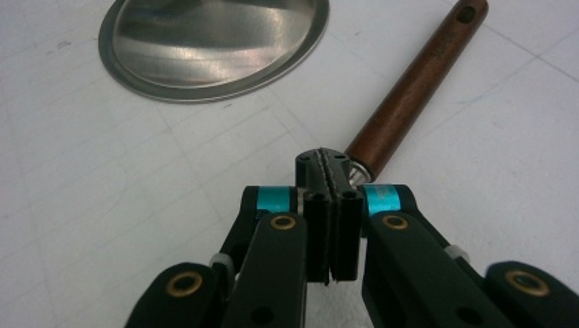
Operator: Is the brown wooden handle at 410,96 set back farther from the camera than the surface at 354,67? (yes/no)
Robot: no
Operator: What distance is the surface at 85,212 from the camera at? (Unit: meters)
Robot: 0.132
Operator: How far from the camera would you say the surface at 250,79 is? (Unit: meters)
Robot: 0.160
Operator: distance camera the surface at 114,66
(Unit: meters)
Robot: 0.172
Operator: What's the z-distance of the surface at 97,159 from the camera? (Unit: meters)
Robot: 0.146
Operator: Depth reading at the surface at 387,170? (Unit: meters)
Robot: 0.131
